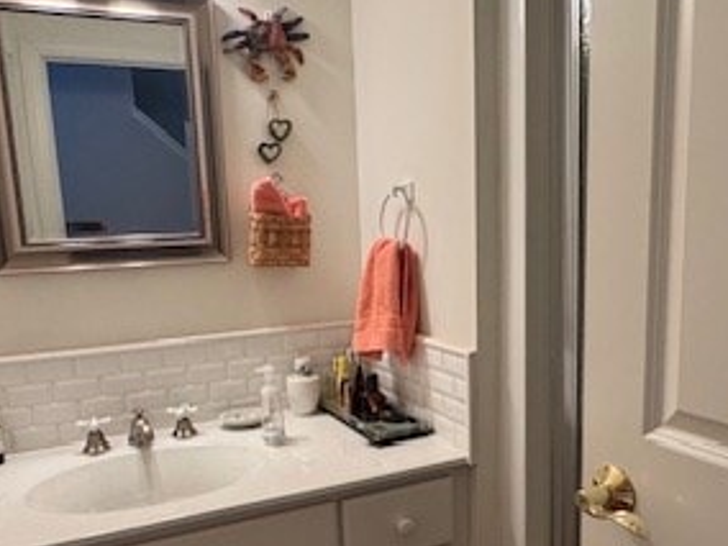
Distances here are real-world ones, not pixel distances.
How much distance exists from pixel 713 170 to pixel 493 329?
775 millimetres

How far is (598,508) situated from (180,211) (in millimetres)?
1232

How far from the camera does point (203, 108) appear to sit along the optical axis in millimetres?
1691

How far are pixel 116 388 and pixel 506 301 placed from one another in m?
0.96

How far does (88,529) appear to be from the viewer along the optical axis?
1.14m

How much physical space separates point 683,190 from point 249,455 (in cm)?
111

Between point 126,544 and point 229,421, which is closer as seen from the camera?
point 126,544

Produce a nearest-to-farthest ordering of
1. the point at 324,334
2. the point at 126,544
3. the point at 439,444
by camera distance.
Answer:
the point at 126,544 < the point at 439,444 < the point at 324,334

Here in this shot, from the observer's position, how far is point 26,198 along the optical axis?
155 cm

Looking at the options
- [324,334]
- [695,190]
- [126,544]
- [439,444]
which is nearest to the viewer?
[695,190]

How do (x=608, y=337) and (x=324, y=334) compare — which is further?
(x=324, y=334)

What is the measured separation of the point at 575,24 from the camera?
1332 mm

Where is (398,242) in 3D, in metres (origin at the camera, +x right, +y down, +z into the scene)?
(0.08, -0.06, 1.65)

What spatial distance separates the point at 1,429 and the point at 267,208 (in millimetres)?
803

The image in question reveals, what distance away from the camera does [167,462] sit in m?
1.55

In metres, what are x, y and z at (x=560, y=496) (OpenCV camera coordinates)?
(0.42, 0.48, 1.39)

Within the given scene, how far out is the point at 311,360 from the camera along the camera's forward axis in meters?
1.84

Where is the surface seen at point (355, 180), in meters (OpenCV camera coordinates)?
(-0.02, -0.24, 1.88)

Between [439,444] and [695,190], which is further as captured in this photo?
[439,444]

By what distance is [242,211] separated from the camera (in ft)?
5.80

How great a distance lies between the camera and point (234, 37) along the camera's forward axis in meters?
1.72

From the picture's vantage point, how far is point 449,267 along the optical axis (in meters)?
1.50

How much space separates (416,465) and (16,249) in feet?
3.34
